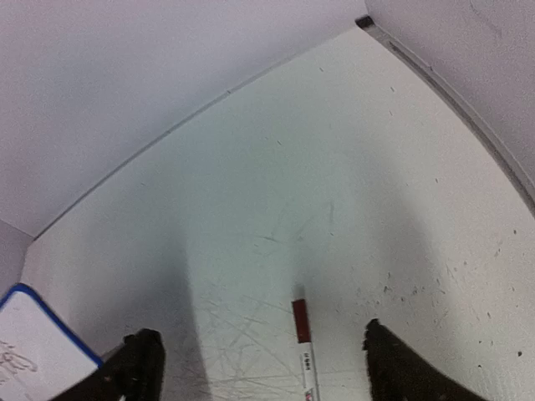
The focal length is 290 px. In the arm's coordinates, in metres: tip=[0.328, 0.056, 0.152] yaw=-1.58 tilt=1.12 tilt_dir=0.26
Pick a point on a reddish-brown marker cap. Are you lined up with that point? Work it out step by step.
Reddish-brown marker cap: at (299, 305)
Spot straight below the gripper: (353, 354)
Error right in the picture ≈ -0.045 m
Error up in the picture ≈ 0.051 m
Picture right, in the arm's axes = (cos(yaw), sin(yaw)) = (cos(-1.58), sin(-1.58)) = (-0.009, -1.000)
Picture up, in the arm's axes = (-sin(yaw), cos(yaw)) = (1.000, -0.009)
Move = error right × picture right + error up × picture up = -0.045 × (-0.009, -1.000) + 0.051 × (1.000, -0.009) = (0.051, 0.045) m
Goal = tip + move = (0.328, 0.056) + (0.051, 0.045) = (0.379, 0.101) m
Distance to move = √(0.051² + 0.045²) = 0.068 m
Lined up (within 0.02 m)? 0.068 ≥ 0.02, so no
